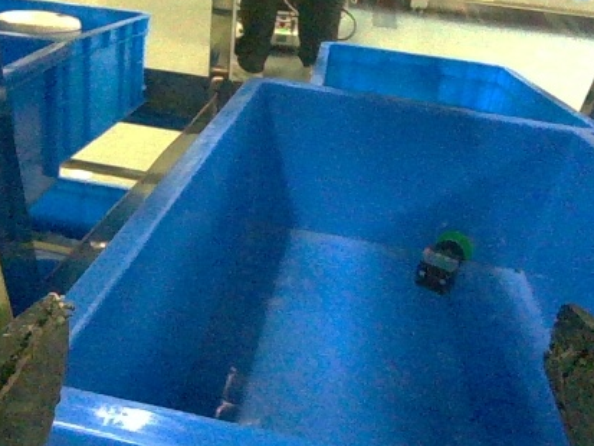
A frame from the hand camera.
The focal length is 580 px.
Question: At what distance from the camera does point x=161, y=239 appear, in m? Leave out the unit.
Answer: 0.318

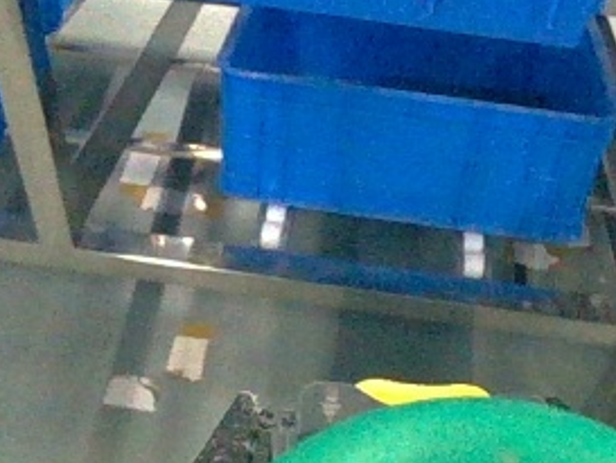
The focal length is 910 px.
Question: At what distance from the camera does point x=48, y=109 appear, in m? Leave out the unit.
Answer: 0.846

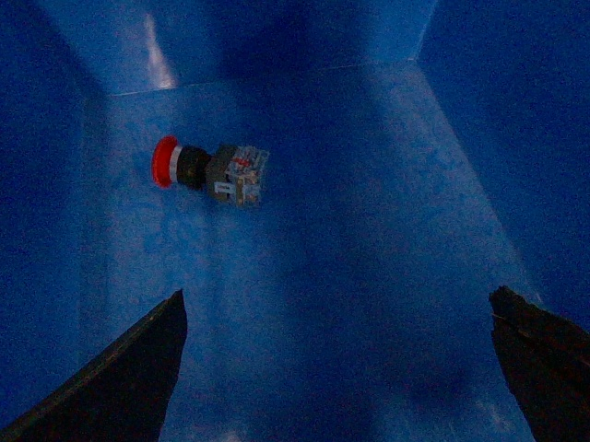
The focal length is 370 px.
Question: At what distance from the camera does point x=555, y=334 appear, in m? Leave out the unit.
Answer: 0.079

